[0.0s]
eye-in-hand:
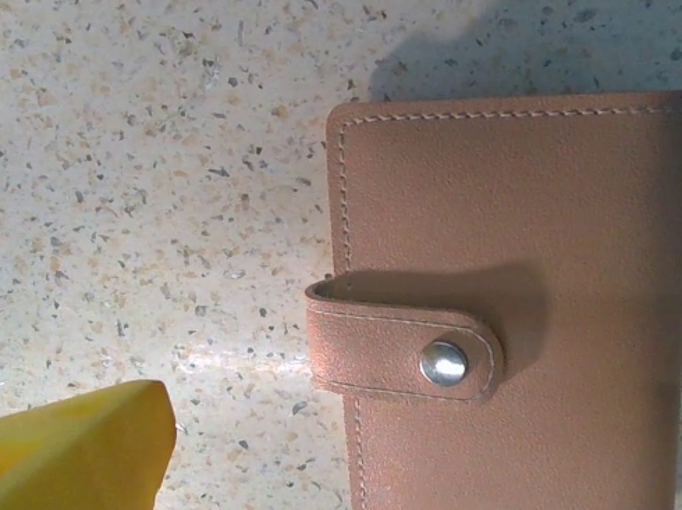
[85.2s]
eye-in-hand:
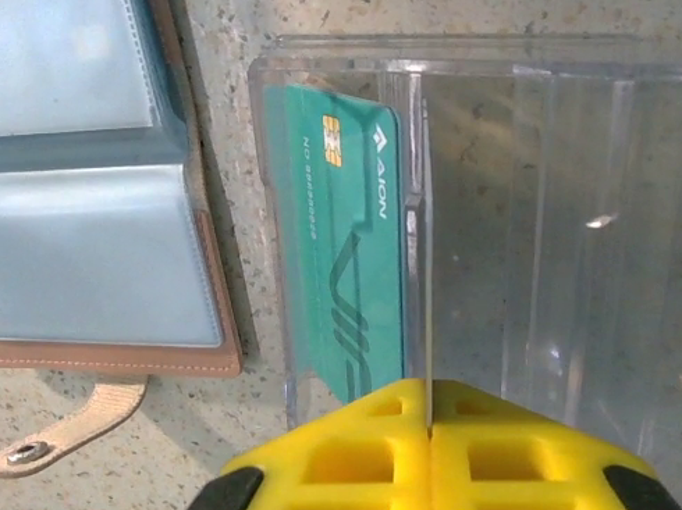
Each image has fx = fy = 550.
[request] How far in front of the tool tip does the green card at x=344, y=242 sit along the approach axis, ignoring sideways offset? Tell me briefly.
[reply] Something like 0.040 m.
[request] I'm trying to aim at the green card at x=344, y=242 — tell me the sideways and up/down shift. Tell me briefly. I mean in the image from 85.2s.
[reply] 0.019 m left and 0.009 m up, roughly.
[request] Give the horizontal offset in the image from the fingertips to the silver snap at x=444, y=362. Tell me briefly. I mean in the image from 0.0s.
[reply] Something like 0.003 m right.
